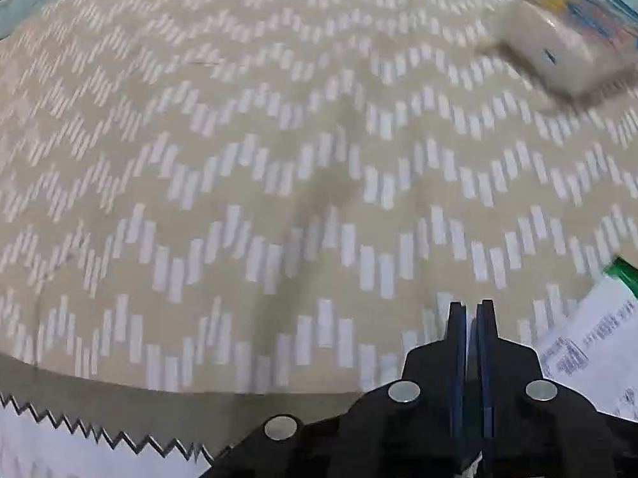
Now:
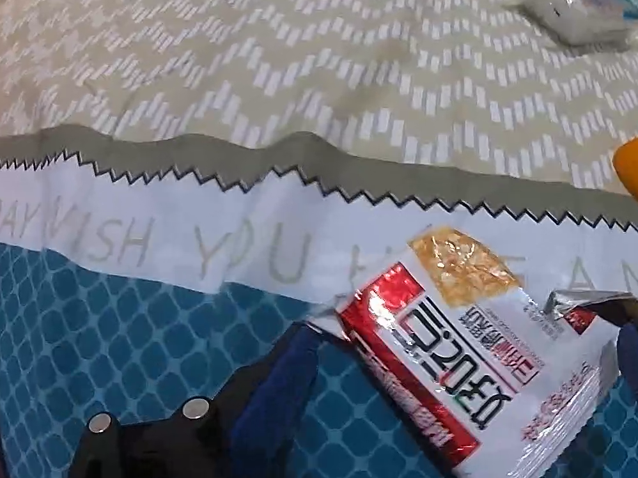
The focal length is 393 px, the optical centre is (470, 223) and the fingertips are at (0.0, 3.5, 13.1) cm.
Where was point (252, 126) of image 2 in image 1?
[166, 357]
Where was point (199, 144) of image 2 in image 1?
[116, 391]
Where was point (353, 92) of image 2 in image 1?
[273, 297]
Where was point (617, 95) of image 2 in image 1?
out of view
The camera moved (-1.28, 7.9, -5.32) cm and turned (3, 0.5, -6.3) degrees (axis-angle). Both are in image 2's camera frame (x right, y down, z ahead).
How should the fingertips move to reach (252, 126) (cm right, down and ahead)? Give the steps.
Match in image 1: (166, 357)
Lens distortion: too large to triangulate
Depth by eye: about 14.2 cm
Right of the camera: about -9.1 cm
Down from the camera: about -4.0 cm
From the fingertips = (right, down, depth) - fingertips = (-9.1, -4.0, 14.2) - (0.0, 3.5, 13.1) = (-9.1, -7.5, 1.1) cm
If I closed now, would that point be between the fingertips? no
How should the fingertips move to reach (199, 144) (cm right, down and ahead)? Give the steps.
Match in image 1: (116, 391)
Lens distortion: too large to triangulate
Depth by eye: about 13.0 cm
Right of the camera: about -11.0 cm
Down from the camera: about -3.2 cm
From the fingertips = (right, down, depth) - fingertips = (-11.0, -3.2, 13.0) - (0.0, 3.5, 13.1) = (-11.0, -6.7, -0.1) cm
If I closed now, would that point be between the fingertips? no
